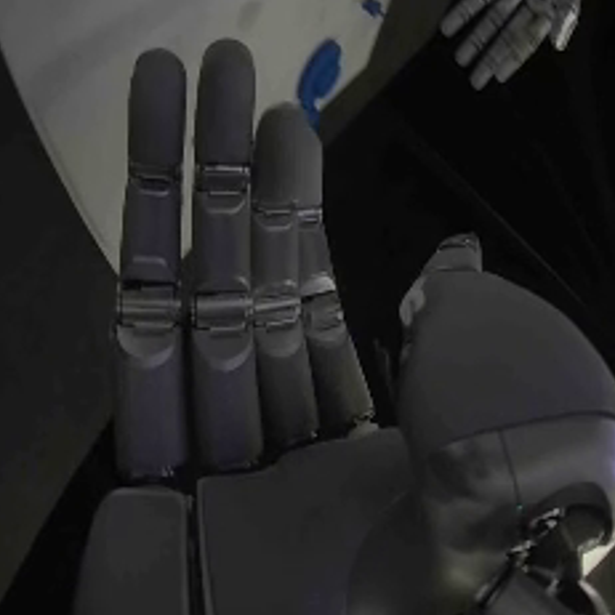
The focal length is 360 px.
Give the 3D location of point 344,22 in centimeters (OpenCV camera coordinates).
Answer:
(3.0, -22.4, 30.6)

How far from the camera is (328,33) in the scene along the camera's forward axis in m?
0.297

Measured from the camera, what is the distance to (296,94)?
327 mm

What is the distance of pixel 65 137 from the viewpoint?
0.147 metres

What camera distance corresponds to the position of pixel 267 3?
200 millimetres

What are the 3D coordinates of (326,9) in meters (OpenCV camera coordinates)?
(0.009, -0.203, 0.263)

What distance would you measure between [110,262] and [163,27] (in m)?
0.145

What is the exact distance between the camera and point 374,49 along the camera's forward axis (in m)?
0.428

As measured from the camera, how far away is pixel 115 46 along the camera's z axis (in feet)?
0.444

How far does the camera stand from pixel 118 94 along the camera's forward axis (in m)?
0.156

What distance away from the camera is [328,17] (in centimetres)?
27.7

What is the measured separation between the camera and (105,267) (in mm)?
243

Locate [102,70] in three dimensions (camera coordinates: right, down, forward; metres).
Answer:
(-0.099, -0.081, 0.139)
